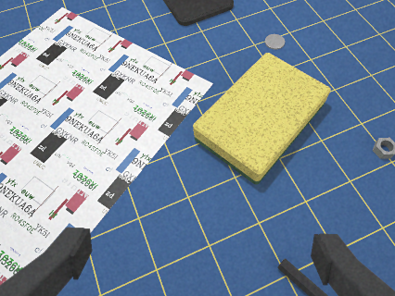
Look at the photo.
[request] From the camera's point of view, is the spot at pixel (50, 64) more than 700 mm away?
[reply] No.
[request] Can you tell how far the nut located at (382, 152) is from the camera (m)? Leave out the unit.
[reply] 0.283
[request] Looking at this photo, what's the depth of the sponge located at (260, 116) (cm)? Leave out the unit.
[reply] 28.7
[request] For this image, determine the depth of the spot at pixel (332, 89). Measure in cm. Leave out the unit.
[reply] 32.6
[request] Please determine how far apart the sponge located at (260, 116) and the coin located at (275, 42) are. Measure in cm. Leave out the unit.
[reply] 11.4
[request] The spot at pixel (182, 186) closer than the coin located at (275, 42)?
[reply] Yes.
